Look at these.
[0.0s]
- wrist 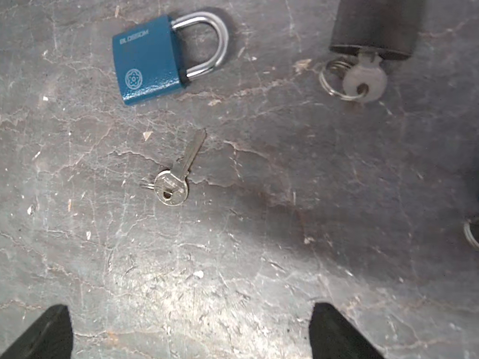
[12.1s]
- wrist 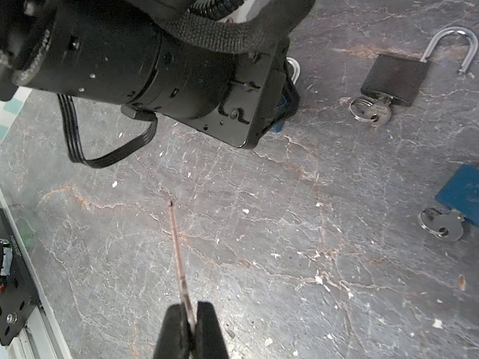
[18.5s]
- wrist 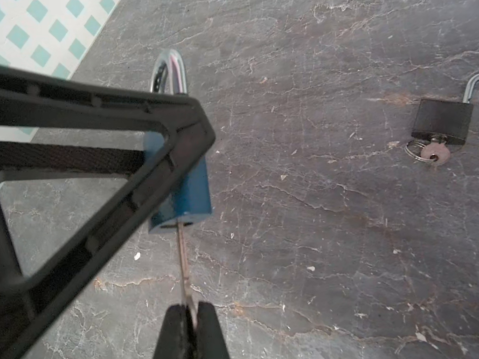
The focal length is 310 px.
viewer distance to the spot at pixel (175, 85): 4 in
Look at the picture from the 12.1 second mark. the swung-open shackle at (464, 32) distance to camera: 9 in
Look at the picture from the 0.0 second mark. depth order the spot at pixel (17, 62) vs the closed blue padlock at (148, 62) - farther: the spot at pixel (17, 62)
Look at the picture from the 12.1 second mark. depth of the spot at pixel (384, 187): 9 in
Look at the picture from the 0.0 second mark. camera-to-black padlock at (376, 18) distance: 5 in
